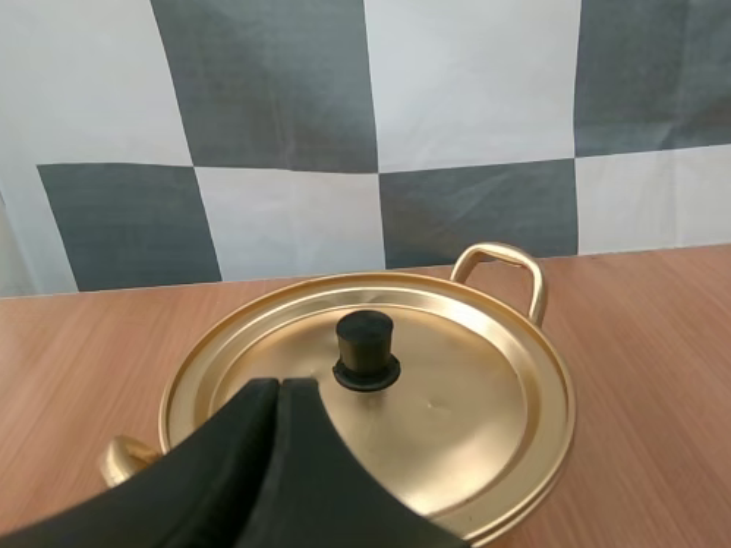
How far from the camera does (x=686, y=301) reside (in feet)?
1.32

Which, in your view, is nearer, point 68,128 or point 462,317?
point 462,317

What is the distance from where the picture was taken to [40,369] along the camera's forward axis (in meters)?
0.38

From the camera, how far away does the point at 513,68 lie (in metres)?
0.43

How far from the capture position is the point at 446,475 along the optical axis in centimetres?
20.4

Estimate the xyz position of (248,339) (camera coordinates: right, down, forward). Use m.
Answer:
(-0.058, 0.032, 0.283)

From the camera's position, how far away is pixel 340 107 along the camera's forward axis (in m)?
0.43

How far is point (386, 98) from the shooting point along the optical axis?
1.406ft

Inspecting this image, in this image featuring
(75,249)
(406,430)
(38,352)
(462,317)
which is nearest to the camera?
(406,430)

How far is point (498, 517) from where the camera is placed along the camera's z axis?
0.600 ft

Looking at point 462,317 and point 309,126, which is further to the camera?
point 309,126

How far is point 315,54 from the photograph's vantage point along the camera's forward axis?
418 mm

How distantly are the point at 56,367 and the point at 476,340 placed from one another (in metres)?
0.29

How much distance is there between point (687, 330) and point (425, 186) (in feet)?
0.68

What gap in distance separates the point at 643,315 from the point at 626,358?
52 millimetres

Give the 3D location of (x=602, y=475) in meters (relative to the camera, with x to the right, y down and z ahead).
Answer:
(0.114, 0.097, 0.280)

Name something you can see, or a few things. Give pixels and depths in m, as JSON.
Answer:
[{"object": "black knob", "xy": [364, 349], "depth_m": 0.231}]

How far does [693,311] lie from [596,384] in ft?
0.36
